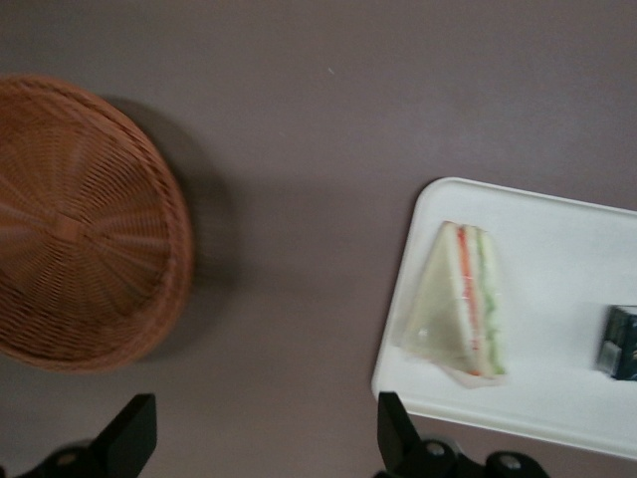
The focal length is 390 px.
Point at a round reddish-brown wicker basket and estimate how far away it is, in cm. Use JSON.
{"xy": [80, 218], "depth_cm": 41.4}
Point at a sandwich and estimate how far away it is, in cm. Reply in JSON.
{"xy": [463, 314], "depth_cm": 40.8}
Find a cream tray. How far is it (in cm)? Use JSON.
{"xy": [557, 249], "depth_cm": 39.0}
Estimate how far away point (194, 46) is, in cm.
37.8
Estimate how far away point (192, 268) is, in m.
0.42
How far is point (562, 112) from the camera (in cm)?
36.4
